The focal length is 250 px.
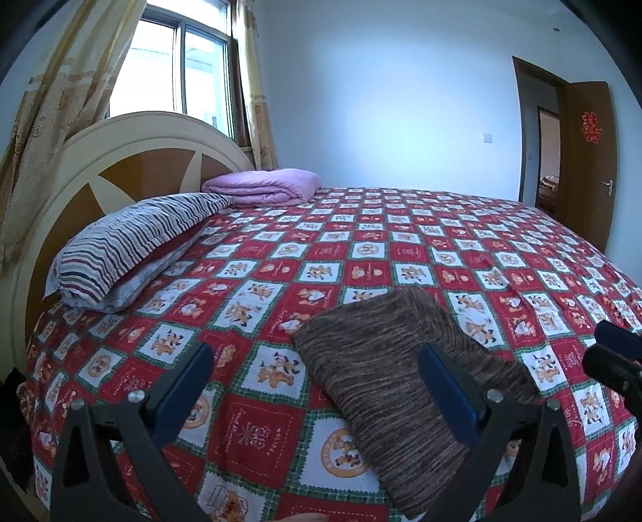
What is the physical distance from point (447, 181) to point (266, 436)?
236.0 centimetres

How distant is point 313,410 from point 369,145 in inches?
86.09

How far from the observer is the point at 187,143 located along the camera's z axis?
955 millimetres

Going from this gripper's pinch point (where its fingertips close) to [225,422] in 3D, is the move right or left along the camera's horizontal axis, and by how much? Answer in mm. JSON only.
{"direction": "left", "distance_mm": 91}

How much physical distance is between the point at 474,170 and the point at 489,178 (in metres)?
0.182

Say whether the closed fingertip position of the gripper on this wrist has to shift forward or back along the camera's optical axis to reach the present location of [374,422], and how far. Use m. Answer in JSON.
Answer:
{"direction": "forward", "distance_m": 0.042}

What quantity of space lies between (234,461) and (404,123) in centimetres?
236.7

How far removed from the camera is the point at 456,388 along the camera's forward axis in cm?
7.1

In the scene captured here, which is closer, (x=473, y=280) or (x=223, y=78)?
(x=473, y=280)

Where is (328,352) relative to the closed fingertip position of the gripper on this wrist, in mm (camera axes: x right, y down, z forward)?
(16, 50, 123)

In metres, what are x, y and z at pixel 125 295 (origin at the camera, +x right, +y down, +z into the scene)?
(-0.364, 0.043, 0.371)

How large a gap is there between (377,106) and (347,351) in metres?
2.229

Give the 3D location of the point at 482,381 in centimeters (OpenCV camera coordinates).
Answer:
(17.9, 11.4, 19.6)

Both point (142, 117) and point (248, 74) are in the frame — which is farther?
point (248, 74)

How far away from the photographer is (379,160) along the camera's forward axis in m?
1.976

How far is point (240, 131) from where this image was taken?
5.029ft

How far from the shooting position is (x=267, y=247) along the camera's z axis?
0.626 m

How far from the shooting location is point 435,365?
89 millimetres

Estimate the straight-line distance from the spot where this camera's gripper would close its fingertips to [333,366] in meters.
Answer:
0.118

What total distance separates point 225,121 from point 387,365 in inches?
73.10

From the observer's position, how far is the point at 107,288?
1.035 feet

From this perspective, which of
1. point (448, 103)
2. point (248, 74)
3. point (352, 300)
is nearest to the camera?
point (352, 300)

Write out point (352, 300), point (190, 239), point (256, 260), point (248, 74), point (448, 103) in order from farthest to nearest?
point (448, 103)
point (248, 74)
point (190, 239)
point (256, 260)
point (352, 300)

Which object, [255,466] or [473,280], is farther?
[473,280]

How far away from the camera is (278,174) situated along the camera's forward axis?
109.2 centimetres

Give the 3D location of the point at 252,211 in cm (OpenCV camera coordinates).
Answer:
(-26.0, -26.2, 99.7)

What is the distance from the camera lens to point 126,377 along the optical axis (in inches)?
9.49
